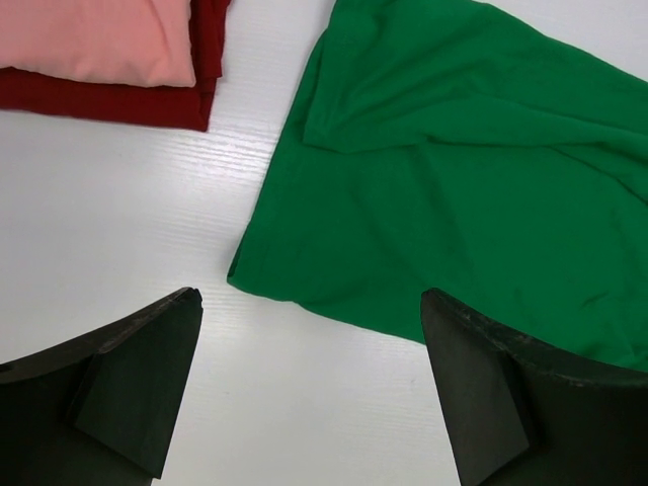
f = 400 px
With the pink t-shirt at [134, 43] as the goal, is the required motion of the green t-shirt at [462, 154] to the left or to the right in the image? left
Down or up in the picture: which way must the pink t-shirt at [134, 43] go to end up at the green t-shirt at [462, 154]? down
